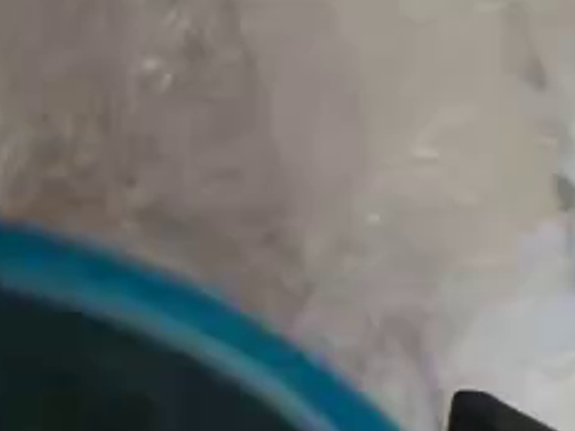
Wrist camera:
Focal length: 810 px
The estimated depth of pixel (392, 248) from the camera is 15 cm.
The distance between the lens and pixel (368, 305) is 15 cm.
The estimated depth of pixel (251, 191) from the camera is 14 cm.
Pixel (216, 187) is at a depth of 14 cm.
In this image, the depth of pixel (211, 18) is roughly 14 cm.
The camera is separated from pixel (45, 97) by 14 cm.
